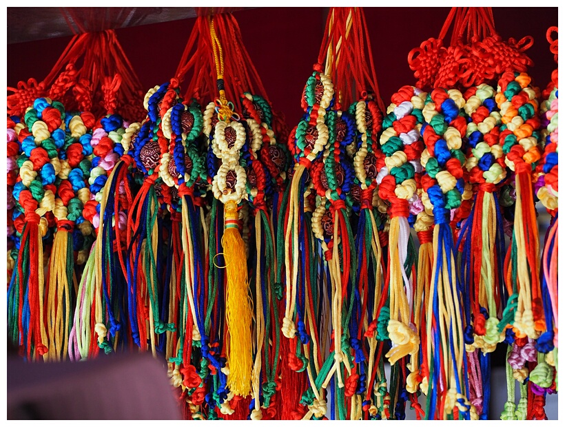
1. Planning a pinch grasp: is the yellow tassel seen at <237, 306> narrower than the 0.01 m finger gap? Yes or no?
no
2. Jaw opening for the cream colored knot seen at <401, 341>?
about 0.03 m
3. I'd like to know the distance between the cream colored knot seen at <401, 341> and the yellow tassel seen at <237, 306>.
about 0.21 m
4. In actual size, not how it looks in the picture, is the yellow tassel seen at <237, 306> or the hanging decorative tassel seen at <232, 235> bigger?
the hanging decorative tassel
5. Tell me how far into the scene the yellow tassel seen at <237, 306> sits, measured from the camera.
about 1.35 m
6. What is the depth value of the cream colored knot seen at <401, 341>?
about 1.28 m
